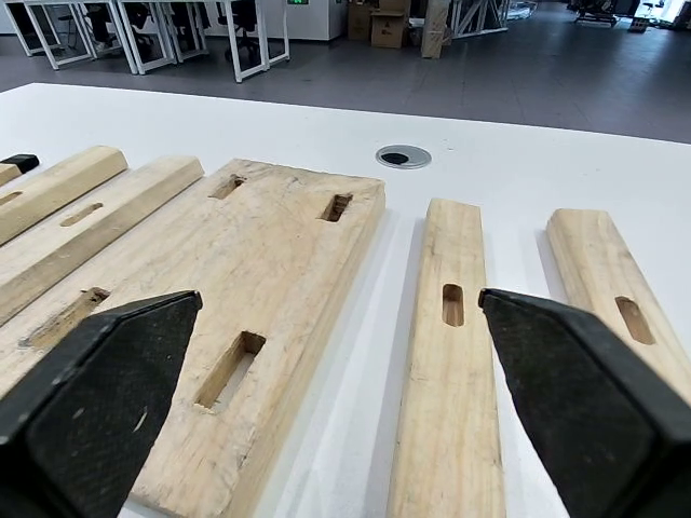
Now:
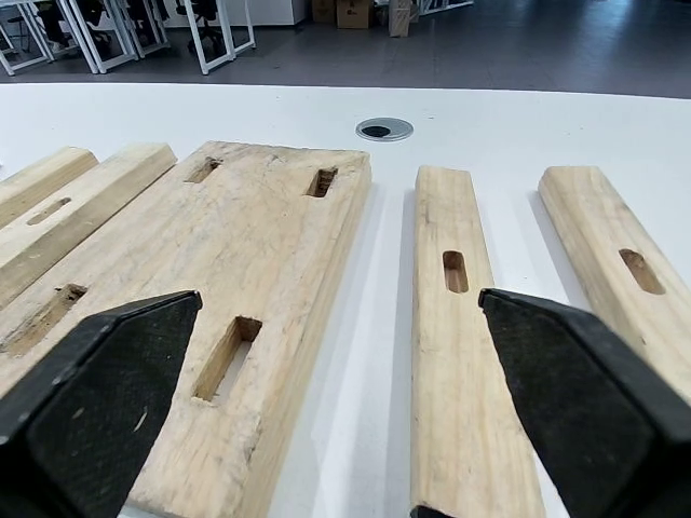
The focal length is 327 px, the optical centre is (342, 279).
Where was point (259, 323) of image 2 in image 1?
[263, 339]
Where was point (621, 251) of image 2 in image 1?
[617, 299]
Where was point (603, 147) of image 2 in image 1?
[616, 190]
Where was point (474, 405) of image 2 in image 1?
[454, 437]
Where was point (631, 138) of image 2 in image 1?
[646, 183]
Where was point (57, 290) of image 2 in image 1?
[83, 292]
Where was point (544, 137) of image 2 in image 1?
[559, 176]
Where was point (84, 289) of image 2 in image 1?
[107, 293]
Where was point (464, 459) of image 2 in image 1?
[439, 488]
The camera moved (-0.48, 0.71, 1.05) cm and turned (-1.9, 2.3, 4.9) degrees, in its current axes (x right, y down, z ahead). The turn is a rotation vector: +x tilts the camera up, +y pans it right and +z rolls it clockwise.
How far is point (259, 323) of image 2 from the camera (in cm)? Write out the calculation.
Same point in image 1: (263, 339)
Lens distortion: small
With the camera's turn undone = (263, 339) rotated by (1.9, -2.3, -4.9) degrees = (254, 336)
Parallax in y = 336 - 323 = 13 px
Pixels from centre = 336 - 279 = 57 px
Depth = (focal length · move down - pixels from centre · move ahead) / parallax = (327 · 0.71 - 57 · 1.05) / 13 = (232.17 - 59.85) / 13 = 172.32 / 13 = 13.3 cm
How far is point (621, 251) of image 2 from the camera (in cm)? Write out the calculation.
Same point in image 1: (617, 299)
Lens distortion: small
With the camera's turn undone = (617, 299) rotated by (1.9, -2.3, -4.9) degrees = (595, 265)
Parallax in x = 595 - 621 = -26 px
Pixels from centre = 595 - 342 = 253 px
Depth = (focal length · move right - pixels from centre · move ahead) / parallax = (327 · (-0.48) - 253 · 1.05) / (-26) = (-156.96 - 265.65) / (-26) = -422.61 / (-26) = 16.3 cm
